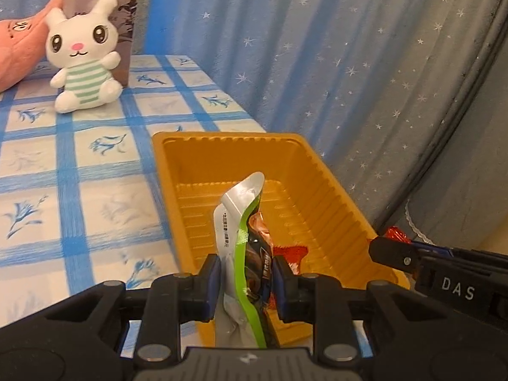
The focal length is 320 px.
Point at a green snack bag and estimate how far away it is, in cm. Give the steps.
Location: (243, 238)
Opposite edges: (221, 261), (271, 259)
Span in the image = sqrt((271 - 221)^2 + (261 - 259)^2) = 50 px
Physical span ≈ 2.3 cm
Depth = focal length * physical span / span in the image = 320 * 2.3 / 50 = 14.7 cm
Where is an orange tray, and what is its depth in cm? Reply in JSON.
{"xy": [307, 208], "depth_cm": 42.1}
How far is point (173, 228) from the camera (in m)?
0.276
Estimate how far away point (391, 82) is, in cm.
102.9
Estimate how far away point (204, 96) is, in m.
0.615
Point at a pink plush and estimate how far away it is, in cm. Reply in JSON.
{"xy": [8, 48], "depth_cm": 40.5}
